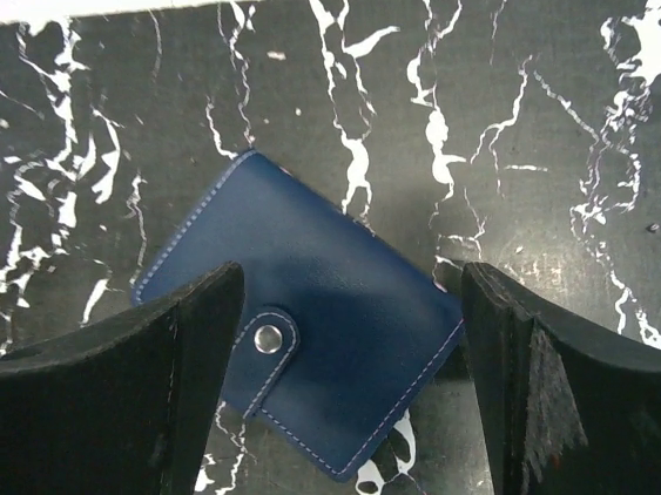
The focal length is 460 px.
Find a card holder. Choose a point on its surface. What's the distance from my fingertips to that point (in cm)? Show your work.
Where the fingertips would meet: pixel (351, 270), depth ≈ 14.9 cm
Card holder: pixel (345, 331), depth ≈ 16.1 cm
Ahead = object depth - fingertip depth = 16.1 - 14.9 = 1.2 cm
Right of the fingertips ≈ -0.3 cm
Down from the fingertips ≈ 2.3 cm
Total distance = √(ahead² + right² + down²) = √(1.2² + (-0.3)² + 2.3²) = 2.6 cm
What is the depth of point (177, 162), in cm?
19.1
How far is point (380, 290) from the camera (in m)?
0.162
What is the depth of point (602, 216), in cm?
17.5
